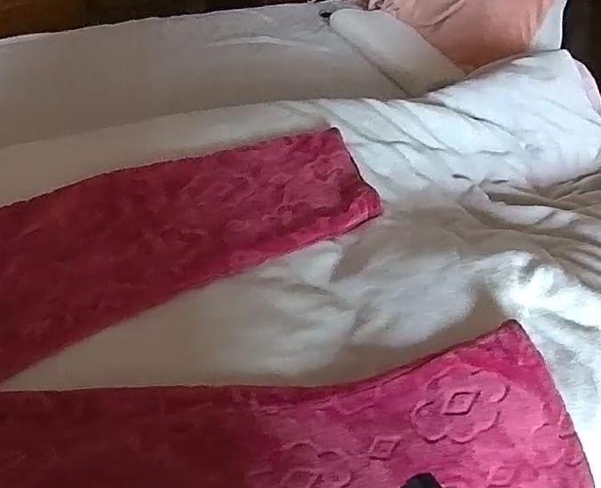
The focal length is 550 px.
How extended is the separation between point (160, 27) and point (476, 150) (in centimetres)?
114.6

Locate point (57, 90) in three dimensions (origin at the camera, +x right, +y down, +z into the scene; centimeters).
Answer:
(-56.9, -39.4, 122.1)

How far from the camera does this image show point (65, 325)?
0.52 meters

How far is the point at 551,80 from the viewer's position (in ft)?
2.76

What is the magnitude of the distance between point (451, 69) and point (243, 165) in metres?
0.80

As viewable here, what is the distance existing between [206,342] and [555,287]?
378 mm

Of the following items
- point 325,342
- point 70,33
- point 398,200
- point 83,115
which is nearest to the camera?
point 325,342

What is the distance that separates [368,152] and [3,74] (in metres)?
1.09

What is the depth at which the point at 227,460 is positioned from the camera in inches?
17.55

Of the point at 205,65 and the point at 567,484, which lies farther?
the point at 205,65

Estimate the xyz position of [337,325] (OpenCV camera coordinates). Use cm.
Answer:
(4.0, 8.3, 57.1)

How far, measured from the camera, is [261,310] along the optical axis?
57.4cm

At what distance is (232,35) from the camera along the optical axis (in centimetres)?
154.7

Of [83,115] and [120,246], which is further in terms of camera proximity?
[83,115]

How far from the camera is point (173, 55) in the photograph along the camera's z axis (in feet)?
4.63

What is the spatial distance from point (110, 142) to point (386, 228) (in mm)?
400

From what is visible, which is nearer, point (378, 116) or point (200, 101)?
point (378, 116)

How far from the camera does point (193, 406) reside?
0.47m

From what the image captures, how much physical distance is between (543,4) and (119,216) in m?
1.03

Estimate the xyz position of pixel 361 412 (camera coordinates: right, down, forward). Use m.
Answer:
(0.059, 0.149, 0.485)

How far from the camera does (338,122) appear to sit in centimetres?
82.6

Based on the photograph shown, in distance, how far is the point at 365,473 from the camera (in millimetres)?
451

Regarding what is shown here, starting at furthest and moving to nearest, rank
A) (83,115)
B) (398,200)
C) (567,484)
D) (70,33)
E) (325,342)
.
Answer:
(70,33) → (83,115) → (398,200) → (325,342) → (567,484)
